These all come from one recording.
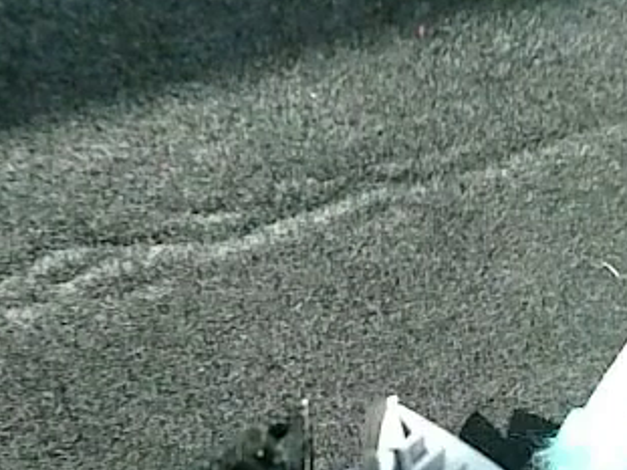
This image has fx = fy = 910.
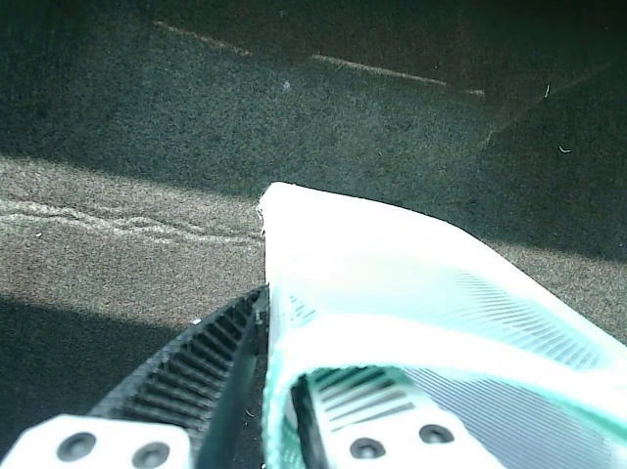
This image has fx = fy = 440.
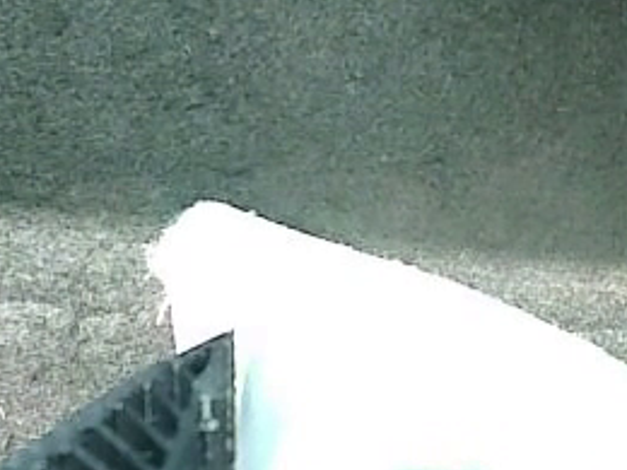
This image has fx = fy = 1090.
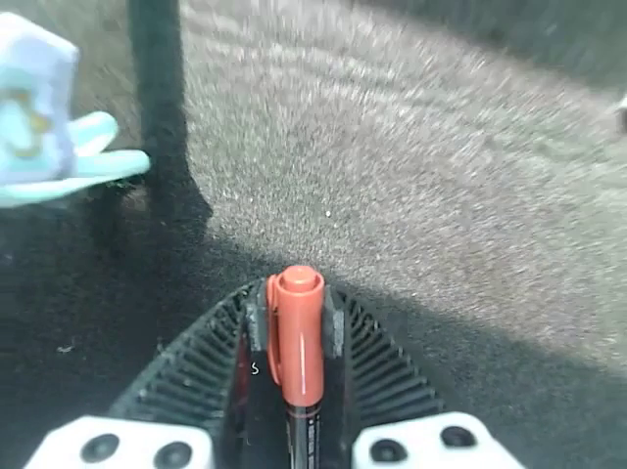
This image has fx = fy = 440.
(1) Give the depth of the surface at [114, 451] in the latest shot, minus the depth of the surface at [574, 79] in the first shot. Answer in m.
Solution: -0.083 metres
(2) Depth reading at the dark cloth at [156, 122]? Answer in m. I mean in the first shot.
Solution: approximately 0.162 metres
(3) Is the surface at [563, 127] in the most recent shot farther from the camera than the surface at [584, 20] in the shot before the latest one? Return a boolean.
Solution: false
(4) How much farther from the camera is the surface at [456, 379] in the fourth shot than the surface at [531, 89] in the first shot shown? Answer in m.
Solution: 0.024 metres
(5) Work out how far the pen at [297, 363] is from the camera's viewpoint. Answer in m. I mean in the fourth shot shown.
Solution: approximately 0.128 metres
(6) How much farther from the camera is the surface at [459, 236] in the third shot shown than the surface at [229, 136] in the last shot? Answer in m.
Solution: 0.086 metres
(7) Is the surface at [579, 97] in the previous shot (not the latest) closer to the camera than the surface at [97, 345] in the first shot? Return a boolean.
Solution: false
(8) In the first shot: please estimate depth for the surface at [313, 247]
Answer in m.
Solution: approximately 0.167 metres
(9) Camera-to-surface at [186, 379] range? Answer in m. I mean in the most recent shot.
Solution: approximately 0.090 metres
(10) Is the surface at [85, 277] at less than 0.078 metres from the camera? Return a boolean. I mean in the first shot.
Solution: false
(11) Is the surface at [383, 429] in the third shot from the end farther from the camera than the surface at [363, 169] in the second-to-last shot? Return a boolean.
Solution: false
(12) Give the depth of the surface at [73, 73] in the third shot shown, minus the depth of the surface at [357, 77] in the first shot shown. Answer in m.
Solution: 0.065 metres
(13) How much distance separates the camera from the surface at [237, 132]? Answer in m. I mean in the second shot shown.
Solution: approximately 0.260 metres
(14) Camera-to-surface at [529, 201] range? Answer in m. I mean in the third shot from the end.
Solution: approximately 0.285 metres
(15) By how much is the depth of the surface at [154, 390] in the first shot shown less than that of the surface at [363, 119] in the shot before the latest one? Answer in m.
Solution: 0.054 metres
